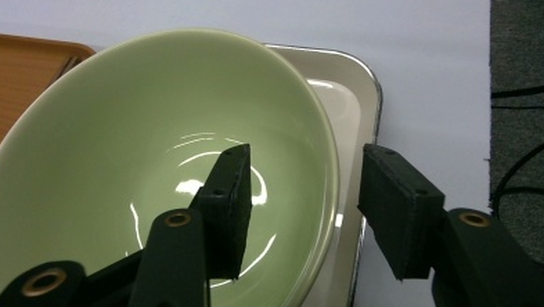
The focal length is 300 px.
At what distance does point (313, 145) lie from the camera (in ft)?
0.33

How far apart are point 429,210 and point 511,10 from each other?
1.15 meters

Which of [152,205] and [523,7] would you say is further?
[523,7]

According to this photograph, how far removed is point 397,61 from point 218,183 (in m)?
0.14

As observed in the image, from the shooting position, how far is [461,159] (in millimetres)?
145

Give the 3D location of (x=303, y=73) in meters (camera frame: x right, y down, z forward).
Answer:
(0.019, -0.046, 0.173)

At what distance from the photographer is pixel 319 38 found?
0.613 feet

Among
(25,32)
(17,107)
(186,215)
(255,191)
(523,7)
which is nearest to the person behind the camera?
(186,215)

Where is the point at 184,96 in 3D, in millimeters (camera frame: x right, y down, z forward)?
(-39, -26, 135)

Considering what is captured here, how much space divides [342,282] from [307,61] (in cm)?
11.4

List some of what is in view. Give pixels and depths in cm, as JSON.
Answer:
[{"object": "pale green bowl", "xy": [126, 155], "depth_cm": 14.4}, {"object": "white square dish", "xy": [355, 101], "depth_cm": 16.4}]

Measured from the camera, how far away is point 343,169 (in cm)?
15.1

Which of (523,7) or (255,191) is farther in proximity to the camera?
(523,7)

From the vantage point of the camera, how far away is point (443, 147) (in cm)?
14.9

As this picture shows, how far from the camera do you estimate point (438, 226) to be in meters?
0.07

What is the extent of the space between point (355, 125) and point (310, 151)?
63 mm

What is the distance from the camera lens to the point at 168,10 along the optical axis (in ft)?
0.72

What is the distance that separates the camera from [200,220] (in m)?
0.07
